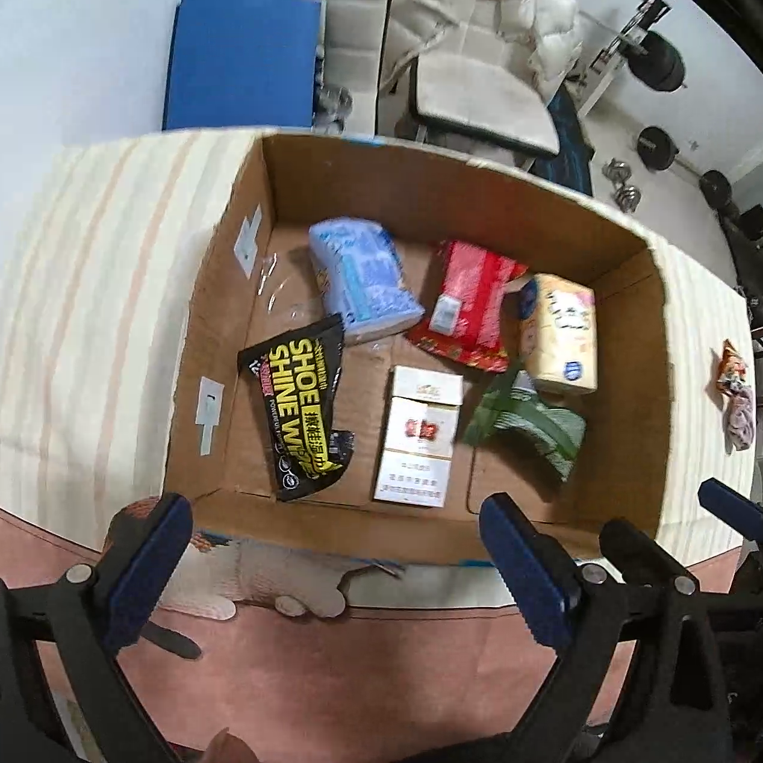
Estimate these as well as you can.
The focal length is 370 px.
If the red pack at (470, 306) rolls and bumps the black shoe-shine pack at (302, 411), does the black shoe-shine pack at (302, 411) get pushed right or left as the camera sees it?
left
Is the cream tissue pack at (560, 333) closer to the image's right edge than to its left edge?
yes
Left or right: which direction should I push the striped cream cloth at (91, 294) to close its gap with the photo's centre line?
right
To get the cream tissue pack at (560, 333) out of the picture by the shortest sideways route, do I slide it left or right?
right
Which horizontal direction in the camera image points from the red pack at (470, 306) toward the black shoe-shine pack at (302, 411): right or left?
left
